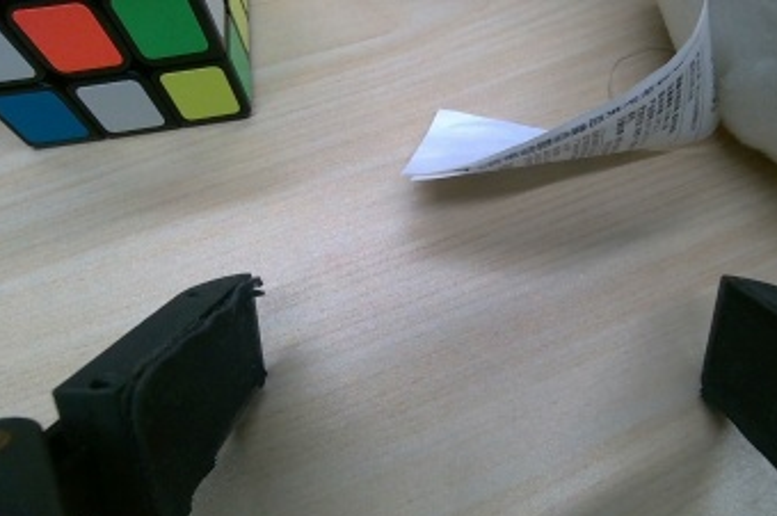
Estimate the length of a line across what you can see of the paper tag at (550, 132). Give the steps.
True size ~ 6.3 cm
Endpoints: (442, 177), (711, 67)
Size in pixels = sqrt((711 - 442)**2 + (177 - 67)**2) = 291 px
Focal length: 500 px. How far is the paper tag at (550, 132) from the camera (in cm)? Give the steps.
Depth = focal length * true size / size in pixels = 500 * 6.3 / 291 = 10.8 cm
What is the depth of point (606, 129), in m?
0.104
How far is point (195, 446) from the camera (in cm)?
6.8
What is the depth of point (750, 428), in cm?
7.9
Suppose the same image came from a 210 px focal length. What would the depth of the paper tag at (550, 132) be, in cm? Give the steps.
Depth = focal length * true size / size in pixels = 210 * 6.3 / 291 = 4.5 cm
